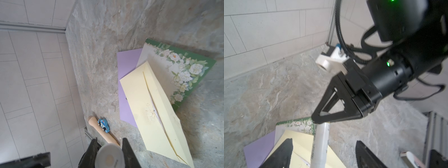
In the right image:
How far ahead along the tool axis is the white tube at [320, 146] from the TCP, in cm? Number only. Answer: 3.2
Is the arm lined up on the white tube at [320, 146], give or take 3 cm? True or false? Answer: false
